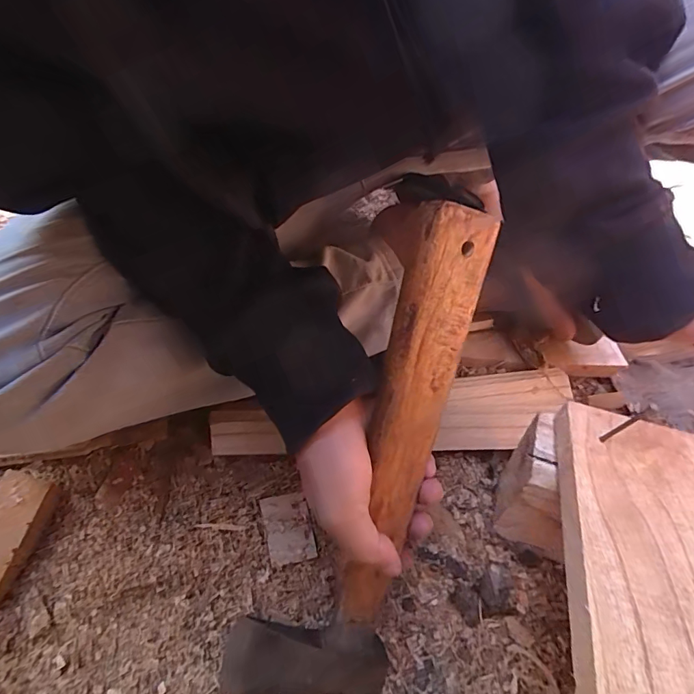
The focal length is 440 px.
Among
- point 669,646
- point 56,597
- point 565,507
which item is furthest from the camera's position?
point 56,597

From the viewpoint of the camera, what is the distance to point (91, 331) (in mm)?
263

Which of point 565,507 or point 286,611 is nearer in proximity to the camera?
point 565,507

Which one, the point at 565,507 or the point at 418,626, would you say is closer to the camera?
the point at 565,507

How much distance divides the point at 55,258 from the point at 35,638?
0.904ft

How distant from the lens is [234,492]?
359 mm

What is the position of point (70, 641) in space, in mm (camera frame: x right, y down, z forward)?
(-207, 219, 298)

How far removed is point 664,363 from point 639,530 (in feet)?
1.08

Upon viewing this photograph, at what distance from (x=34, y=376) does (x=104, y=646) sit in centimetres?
21.6

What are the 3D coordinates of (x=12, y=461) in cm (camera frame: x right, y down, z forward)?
(-29.0, 9.9, 34.9)

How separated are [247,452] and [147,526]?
0.10 m

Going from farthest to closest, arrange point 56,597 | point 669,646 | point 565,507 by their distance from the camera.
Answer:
1. point 56,597
2. point 565,507
3. point 669,646

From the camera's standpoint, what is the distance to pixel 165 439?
38.3 cm

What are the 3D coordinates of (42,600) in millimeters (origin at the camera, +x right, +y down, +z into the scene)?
(-235, 195, 308)

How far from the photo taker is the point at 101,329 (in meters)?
0.27

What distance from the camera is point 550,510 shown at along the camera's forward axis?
0.31m

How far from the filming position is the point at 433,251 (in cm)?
22.7

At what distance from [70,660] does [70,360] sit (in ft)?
0.74

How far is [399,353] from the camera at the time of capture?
0.24m

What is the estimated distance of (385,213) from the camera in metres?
0.46

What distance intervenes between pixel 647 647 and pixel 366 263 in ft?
1.02

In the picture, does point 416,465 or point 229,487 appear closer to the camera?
point 416,465

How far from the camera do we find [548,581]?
1.169ft
